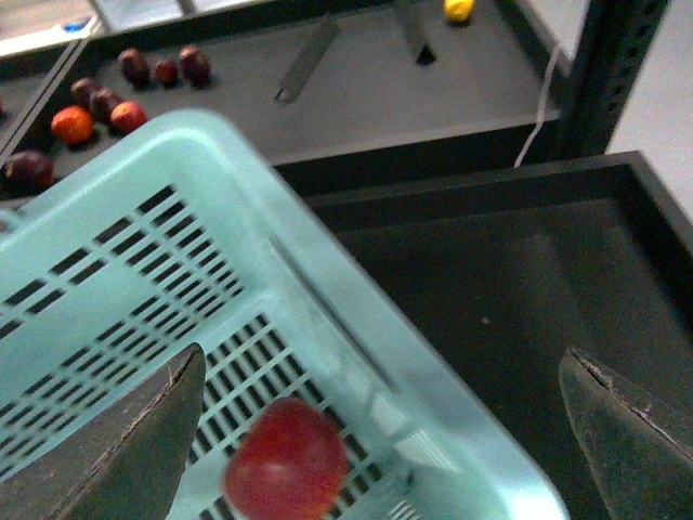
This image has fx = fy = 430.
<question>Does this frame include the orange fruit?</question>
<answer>Yes</answer>
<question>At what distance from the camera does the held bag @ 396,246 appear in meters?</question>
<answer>Can't see any held bag</answer>
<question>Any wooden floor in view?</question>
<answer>No</answer>
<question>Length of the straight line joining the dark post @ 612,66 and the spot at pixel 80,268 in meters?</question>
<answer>~0.629 metres</answer>
